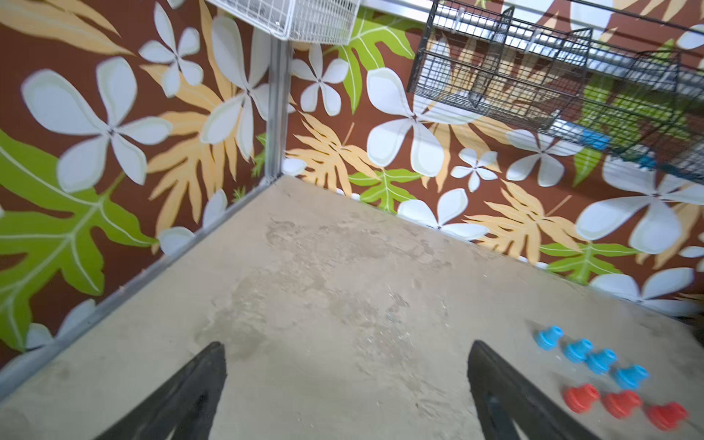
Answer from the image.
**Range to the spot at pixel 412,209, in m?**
0.65 m, roughly.

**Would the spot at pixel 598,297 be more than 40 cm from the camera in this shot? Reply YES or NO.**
YES.

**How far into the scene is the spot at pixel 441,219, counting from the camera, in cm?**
It's roughly 65 cm from the lens.

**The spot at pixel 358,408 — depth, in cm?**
The depth is 28 cm.

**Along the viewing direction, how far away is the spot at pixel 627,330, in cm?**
Roughly 49 cm.

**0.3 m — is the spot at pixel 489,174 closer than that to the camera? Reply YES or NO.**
NO.

